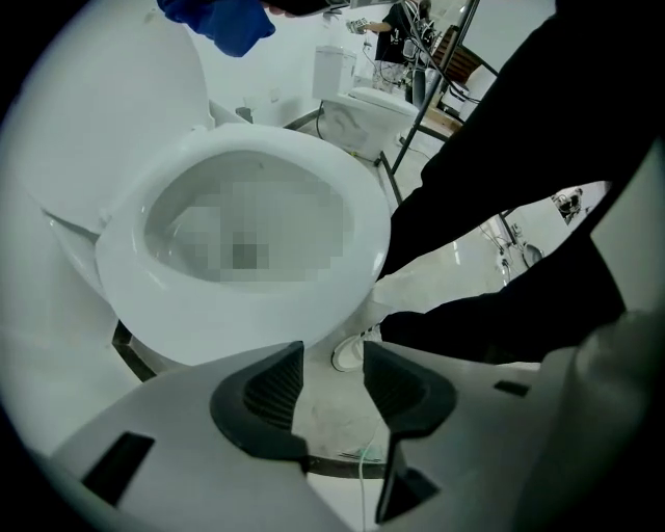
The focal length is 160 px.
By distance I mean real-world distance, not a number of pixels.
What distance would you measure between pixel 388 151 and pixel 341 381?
1.52 meters

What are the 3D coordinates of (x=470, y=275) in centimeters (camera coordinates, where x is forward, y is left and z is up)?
(75.7, -82.4, -6.2)

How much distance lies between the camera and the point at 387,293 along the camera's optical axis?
646 millimetres

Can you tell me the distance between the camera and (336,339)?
543mm

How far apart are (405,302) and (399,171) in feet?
2.91

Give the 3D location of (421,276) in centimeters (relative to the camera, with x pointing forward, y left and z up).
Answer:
(69.8, -43.3, -5.5)

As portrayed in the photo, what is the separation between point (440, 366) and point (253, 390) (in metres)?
0.09

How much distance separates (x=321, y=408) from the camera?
45.1cm

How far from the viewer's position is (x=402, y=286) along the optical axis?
66.8 cm

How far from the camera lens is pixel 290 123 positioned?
922mm

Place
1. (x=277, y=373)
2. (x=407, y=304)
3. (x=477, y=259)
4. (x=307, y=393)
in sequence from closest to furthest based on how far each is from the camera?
1. (x=277, y=373)
2. (x=307, y=393)
3. (x=407, y=304)
4. (x=477, y=259)

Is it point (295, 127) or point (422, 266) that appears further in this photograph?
point (295, 127)

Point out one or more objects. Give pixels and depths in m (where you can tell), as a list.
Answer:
- white shoe (348, 357): 0.511 m
- seat (348, 197)

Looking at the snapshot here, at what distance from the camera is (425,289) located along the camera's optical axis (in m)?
0.68

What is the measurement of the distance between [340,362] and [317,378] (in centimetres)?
10.4

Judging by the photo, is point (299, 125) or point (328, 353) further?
point (299, 125)

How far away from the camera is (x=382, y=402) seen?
84 millimetres

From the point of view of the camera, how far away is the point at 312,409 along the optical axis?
17.49 inches
